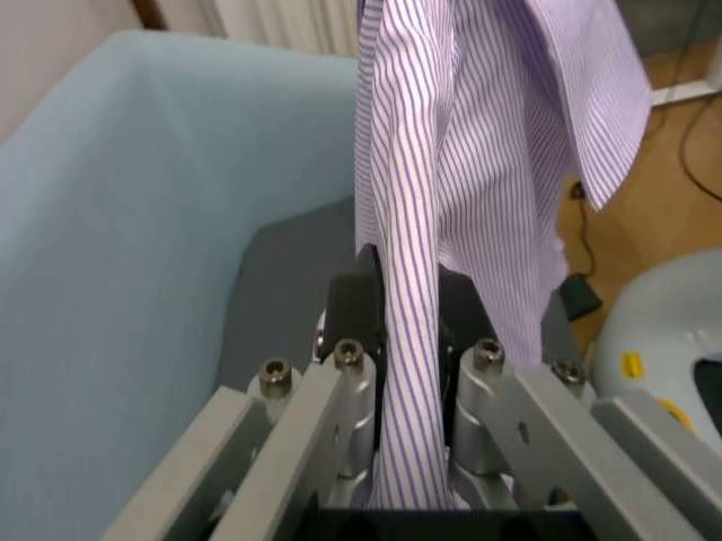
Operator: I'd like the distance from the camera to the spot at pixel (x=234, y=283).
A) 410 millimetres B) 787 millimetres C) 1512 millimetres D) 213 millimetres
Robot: B)
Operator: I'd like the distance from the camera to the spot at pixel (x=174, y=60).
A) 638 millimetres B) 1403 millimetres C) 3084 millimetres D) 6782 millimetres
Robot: A)
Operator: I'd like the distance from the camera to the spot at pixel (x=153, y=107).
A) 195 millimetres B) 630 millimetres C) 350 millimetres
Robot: B)
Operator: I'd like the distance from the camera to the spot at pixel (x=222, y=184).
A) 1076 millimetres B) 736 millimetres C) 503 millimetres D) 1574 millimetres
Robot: B)
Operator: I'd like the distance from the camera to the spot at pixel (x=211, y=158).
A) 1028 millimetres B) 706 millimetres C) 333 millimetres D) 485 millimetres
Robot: B)
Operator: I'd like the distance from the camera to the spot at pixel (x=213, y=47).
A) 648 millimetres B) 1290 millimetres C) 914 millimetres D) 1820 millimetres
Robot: A)
